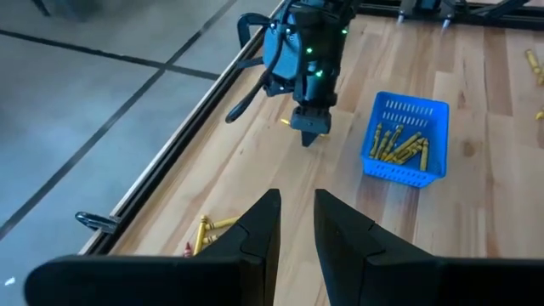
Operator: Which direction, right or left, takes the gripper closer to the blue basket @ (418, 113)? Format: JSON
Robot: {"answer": "right"}
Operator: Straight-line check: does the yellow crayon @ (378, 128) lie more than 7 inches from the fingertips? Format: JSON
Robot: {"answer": true}
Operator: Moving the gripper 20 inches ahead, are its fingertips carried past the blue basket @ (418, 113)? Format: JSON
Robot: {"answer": true}
